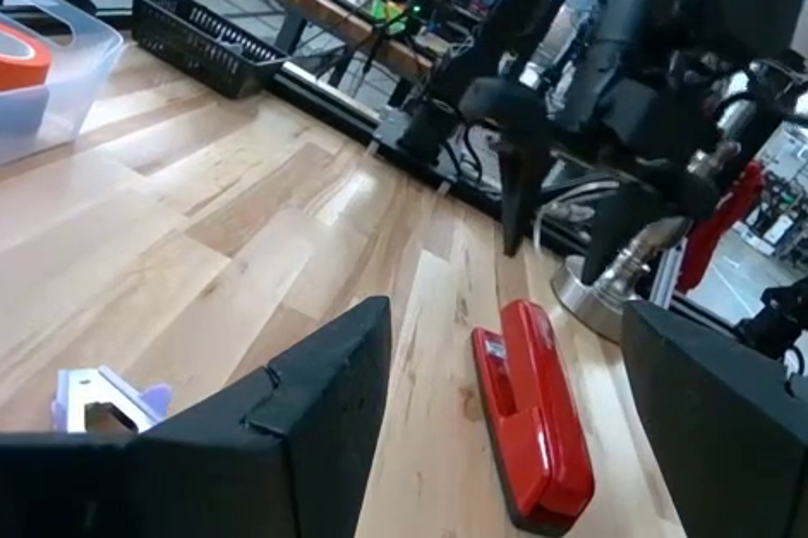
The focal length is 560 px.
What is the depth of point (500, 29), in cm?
66.4
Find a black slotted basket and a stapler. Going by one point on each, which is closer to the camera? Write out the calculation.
Black slotted basket: at (182, 31), depth ≈ 60.0 cm
Stapler: at (532, 420), depth ≈ 35.6 cm
Comparison: 35.6 < 60.0
Closer: stapler
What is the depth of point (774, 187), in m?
4.44
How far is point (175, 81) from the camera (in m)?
0.60
